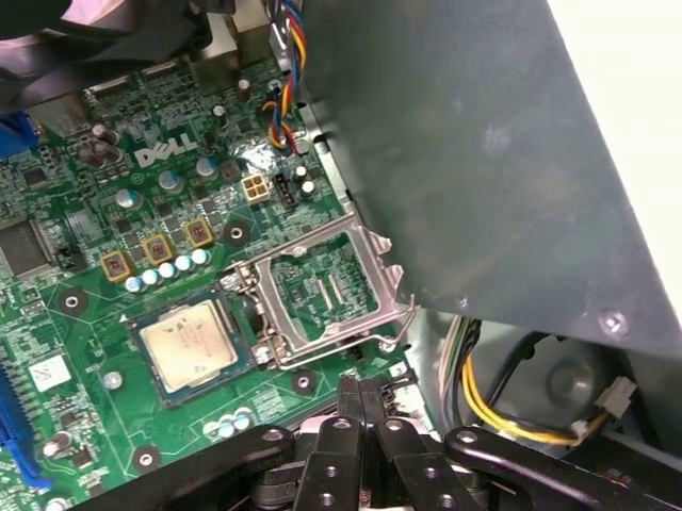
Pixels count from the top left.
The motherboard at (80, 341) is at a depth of 180 mm.
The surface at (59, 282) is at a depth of 179 mm.
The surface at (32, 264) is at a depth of 177 mm.
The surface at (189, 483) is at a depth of 85 mm.
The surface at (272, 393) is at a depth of 193 mm.
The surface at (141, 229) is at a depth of 186 mm.
